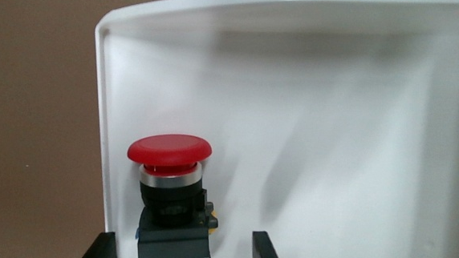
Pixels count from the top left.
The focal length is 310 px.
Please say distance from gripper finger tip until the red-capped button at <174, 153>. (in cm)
5.7
